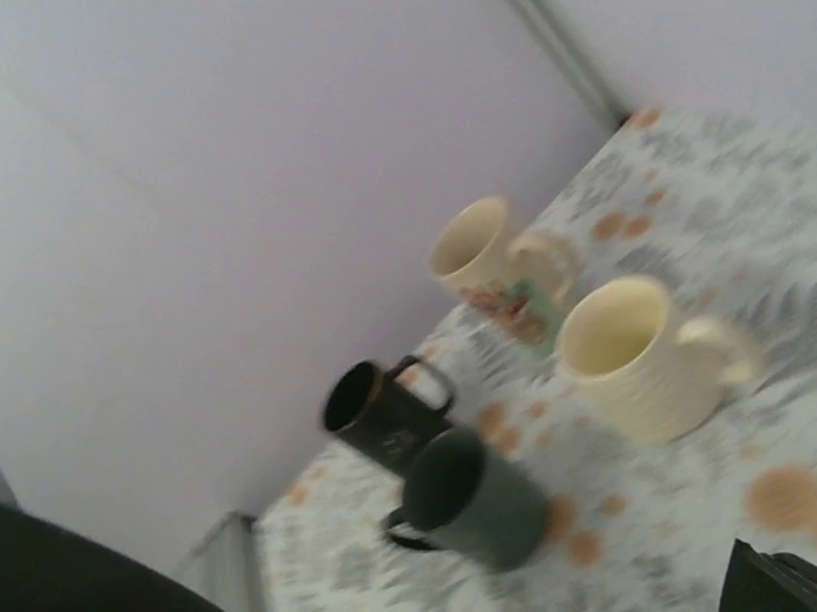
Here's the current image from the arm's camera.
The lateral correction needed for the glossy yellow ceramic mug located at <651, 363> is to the right.
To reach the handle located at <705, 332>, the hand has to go right.
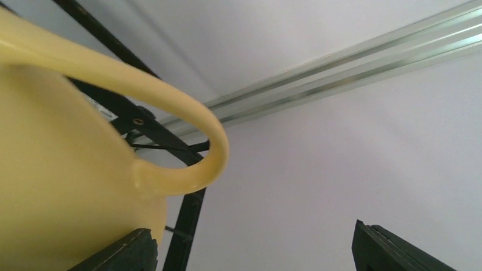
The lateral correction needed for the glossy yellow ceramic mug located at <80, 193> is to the left.
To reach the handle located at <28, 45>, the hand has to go left.
